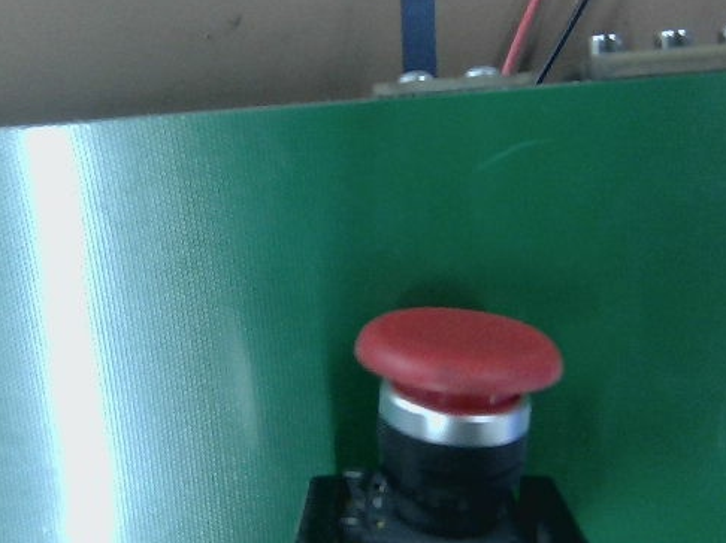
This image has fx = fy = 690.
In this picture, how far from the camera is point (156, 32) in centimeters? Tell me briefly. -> Approximately 21.2 cm.
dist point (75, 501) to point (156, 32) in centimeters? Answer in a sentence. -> I'd say 13.6 cm.
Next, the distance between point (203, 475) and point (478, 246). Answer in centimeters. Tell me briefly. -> ~8.3 cm
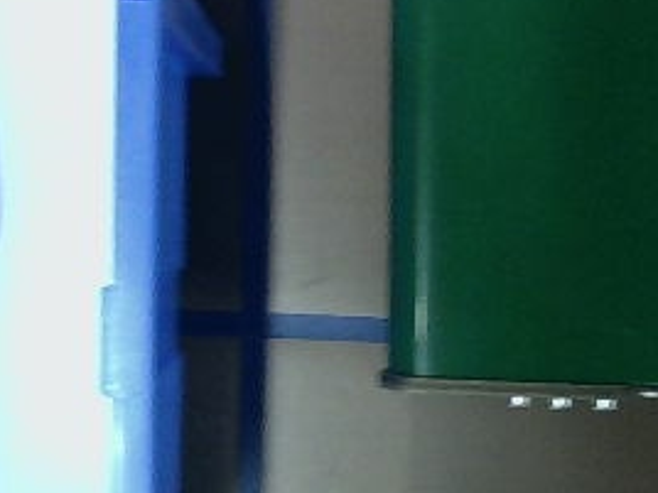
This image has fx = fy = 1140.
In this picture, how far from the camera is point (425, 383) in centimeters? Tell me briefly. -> Approximately 37.8 cm.
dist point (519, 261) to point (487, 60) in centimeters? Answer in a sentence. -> I'd say 6.5 cm.
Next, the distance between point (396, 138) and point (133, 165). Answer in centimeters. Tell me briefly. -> ~9.8 cm
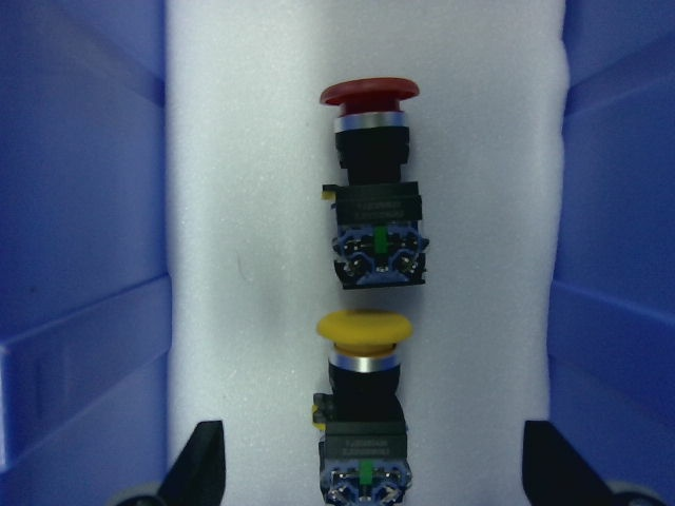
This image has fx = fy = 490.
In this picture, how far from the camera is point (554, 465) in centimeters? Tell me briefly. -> Approximately 12.5 cm.
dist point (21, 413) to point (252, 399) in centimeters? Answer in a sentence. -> I'd say 10.4 cm.
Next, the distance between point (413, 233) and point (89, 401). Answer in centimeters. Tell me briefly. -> ~12.4 cm
